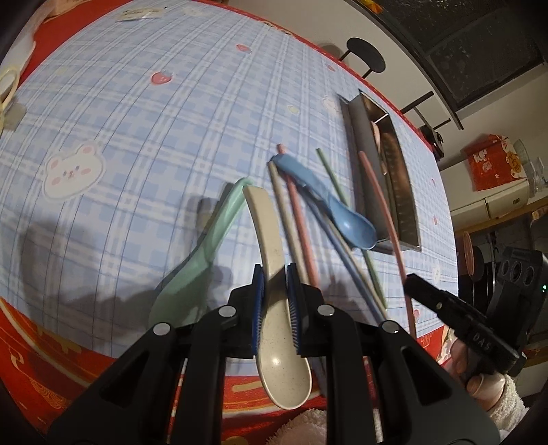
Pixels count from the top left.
- Depth of pixel (150, 59) from the viewer (cm)?
= 17.1
- How far apart are pixel (293, 186) and pixel (322, 70) in real space, point to point (cm)?
= 31.4
- is pixel (322, 70) further away than 20 centimeters from cam
Reply YES or NO.
= YES
- Depth estimate for pixel (421, 300), please. (in cm)
= 14.1
- What's the range from the camera to pixel (241, 366) (cm)?
= 14.1
- How much distance separates the camera from pixel (269, 147) (cm)?
= 21.6
- Which object has the greater depth, pixel (293, 186) or pixel (157, 135)?
= pixel (293, 186)
- how far is pixel (241, 366) from pixel (157, 135) in real life
(in cm)
= 21.2
